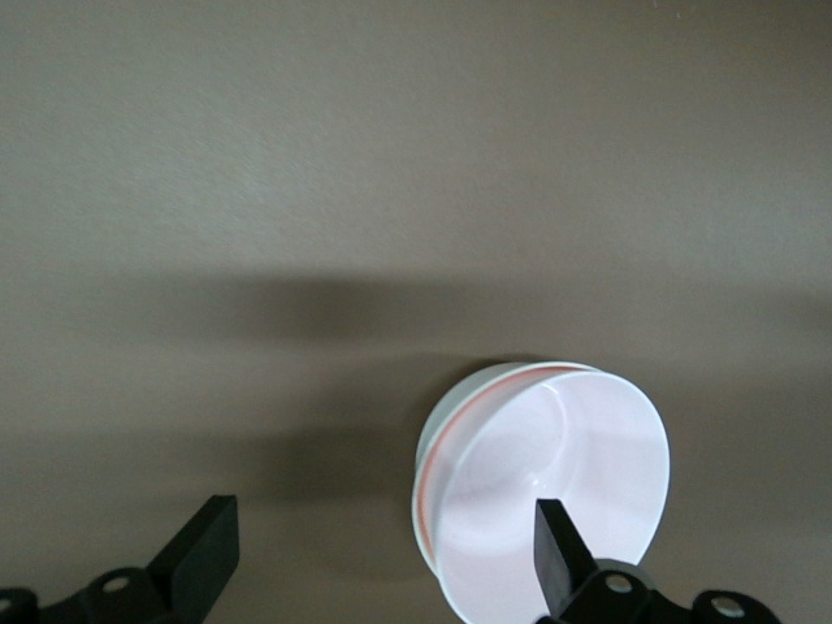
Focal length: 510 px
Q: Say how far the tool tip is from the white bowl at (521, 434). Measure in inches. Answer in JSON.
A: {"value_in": 4}
